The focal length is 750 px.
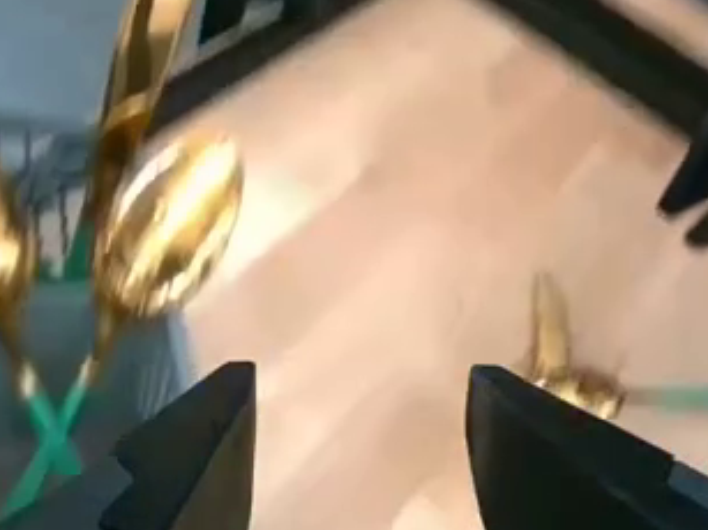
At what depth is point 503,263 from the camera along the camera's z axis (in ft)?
1.508

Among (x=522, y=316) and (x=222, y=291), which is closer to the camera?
(x=222, y=291)

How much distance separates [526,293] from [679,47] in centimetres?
29.1

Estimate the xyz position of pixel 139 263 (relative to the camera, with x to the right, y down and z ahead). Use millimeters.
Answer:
(-68, 0, 230)

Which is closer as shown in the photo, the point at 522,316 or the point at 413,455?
the point at 413,455

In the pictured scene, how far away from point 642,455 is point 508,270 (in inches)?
15.19

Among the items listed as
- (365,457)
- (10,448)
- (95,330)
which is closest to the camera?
(95,330)

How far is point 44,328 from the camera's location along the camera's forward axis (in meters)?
0.228

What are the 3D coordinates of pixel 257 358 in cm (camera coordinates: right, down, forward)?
(-5.0, 4.7, 37.7)

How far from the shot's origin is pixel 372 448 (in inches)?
14.50

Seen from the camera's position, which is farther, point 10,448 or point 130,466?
point 10,448

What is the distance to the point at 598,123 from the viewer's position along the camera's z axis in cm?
56.1

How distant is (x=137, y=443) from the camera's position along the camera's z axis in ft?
0.251

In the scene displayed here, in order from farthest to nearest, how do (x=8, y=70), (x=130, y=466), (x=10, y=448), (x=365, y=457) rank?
(x=8, y=70) > (x=365, y=457) > (x=10, y=448) > (x=130, y=466)

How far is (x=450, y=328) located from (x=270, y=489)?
139mm

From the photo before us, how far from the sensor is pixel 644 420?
425 millimetres

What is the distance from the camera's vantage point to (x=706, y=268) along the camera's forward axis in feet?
1.662

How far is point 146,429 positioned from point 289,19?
46.6 centimetres

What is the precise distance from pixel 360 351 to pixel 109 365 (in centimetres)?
17.5

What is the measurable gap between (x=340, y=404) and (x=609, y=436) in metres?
0.302

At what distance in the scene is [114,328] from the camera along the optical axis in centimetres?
23.5

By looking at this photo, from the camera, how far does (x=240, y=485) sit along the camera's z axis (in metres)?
0.093

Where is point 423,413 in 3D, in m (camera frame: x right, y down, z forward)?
(0.034, 0.076, 0.387)
